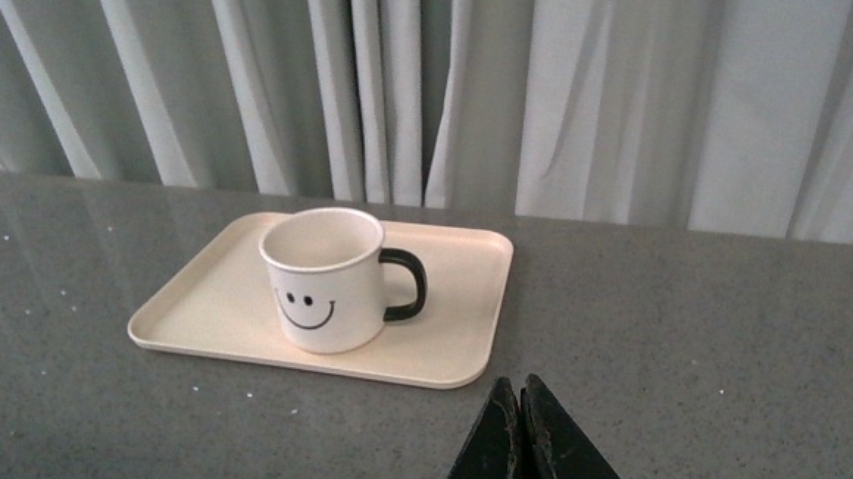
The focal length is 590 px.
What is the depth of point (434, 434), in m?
0.401
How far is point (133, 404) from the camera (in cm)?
42.6
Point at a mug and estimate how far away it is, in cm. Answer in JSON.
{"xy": [331, 300], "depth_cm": 42.6}
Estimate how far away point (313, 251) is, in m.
0.493
